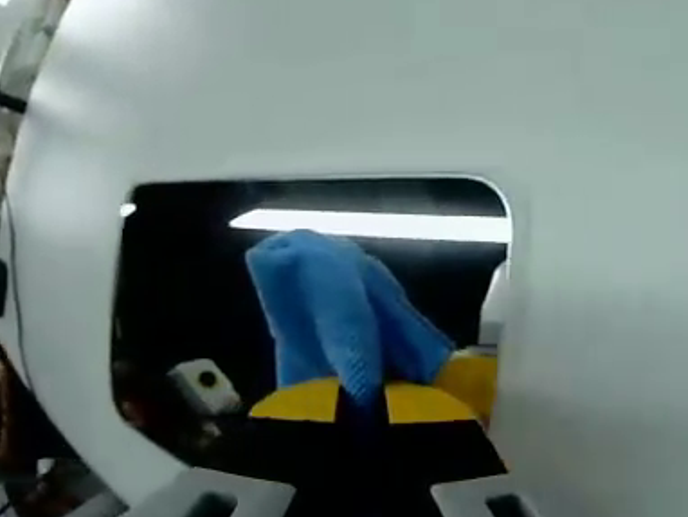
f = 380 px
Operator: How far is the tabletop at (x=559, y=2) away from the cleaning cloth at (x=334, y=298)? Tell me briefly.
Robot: My estimate is 15.3 centimeters.
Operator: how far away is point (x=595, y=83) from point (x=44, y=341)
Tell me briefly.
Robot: It comes to 48.6 centimeters.
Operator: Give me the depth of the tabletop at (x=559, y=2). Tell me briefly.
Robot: 11.6 centimeters or so.
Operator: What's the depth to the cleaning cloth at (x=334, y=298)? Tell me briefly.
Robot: About 11.8 centimeters from the camera.
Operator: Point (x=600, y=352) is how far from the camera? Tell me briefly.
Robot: Somewhere near 10.7 centimeters.
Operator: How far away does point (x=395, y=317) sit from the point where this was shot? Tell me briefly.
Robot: I'd say 11.7 centimeters.
